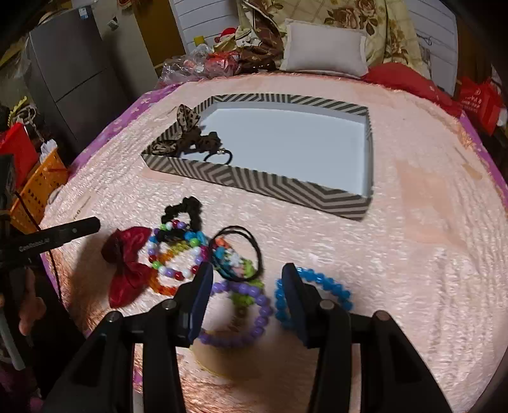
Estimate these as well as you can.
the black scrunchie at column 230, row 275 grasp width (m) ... 0.046
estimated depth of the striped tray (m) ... 0.168
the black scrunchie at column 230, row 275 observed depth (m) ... 0.156
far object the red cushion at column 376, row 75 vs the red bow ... red cushion
